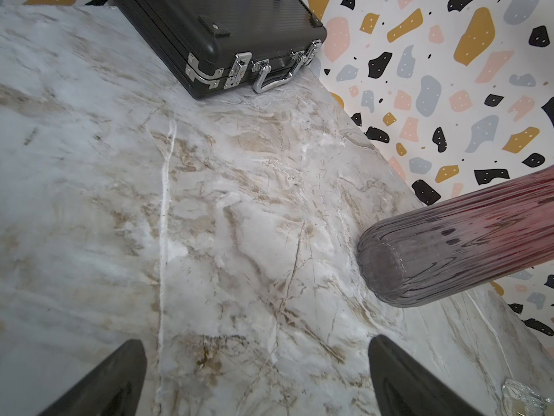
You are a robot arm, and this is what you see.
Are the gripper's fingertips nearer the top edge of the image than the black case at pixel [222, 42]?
No.
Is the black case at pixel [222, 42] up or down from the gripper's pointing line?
Up.
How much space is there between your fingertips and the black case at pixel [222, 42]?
Approximately 25.7 centimeters.
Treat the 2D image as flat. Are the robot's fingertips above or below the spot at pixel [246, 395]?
Above.
